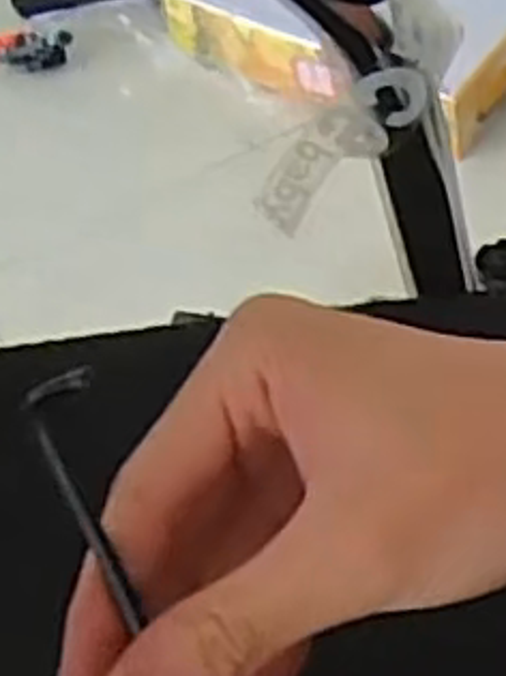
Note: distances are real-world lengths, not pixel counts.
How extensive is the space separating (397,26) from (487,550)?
0.175 metres

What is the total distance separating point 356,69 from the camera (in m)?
0.365

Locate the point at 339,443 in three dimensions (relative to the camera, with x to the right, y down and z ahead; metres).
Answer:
(0.018, 0.022, 0.259)

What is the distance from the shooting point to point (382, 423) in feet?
0.845

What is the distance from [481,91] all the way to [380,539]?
908 mm

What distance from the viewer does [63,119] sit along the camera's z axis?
121.4 cm

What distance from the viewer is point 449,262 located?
0.440m

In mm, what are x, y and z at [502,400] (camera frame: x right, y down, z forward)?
(53, 13, 257)

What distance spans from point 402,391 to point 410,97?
0.140m

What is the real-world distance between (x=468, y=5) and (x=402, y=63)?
0.842m

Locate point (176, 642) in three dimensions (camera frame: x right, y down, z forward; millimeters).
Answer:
(-14, 60, 252)

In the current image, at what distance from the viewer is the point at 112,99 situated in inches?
47.15

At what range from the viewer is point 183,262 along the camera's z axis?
42.78 inches

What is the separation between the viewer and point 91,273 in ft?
3.539

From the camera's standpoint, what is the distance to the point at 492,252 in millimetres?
1043

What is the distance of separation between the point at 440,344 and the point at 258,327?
4.1 cm

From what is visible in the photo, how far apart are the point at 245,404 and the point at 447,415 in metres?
0.045

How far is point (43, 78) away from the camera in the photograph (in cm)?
121.4
